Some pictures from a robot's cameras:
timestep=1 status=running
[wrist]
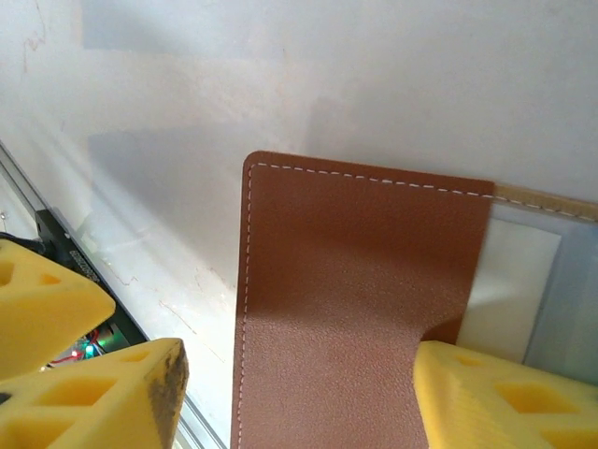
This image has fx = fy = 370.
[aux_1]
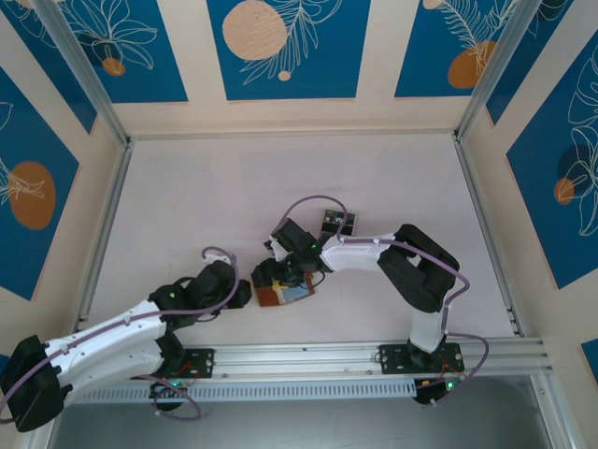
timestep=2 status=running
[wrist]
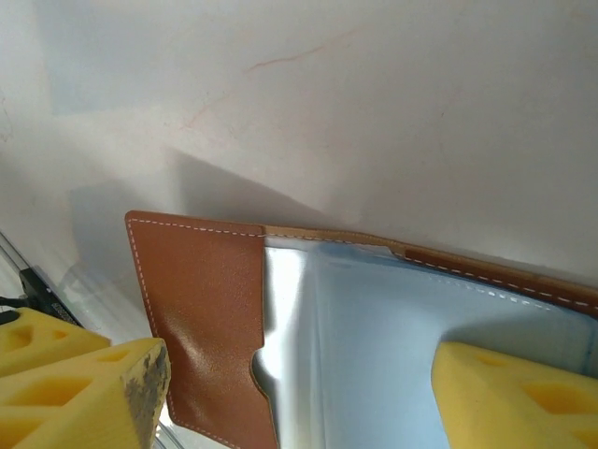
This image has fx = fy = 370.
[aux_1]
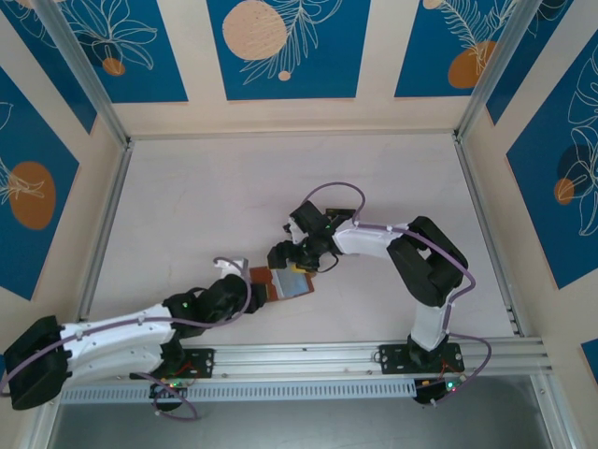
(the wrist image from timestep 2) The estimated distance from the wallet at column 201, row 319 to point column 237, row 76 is 8.5 centimeters.
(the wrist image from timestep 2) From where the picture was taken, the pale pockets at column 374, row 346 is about 10.4 centimeters away.
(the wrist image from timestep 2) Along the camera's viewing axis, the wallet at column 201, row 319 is 13.4 centimeters out.
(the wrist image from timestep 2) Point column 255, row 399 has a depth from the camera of 13.7 centimeters.
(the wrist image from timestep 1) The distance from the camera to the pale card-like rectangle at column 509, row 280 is 8.0 centimeters.
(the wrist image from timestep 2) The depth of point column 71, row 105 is 19.9 centimeters.
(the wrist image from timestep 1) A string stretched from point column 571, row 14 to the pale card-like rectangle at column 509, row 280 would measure 5.1 centimeters.
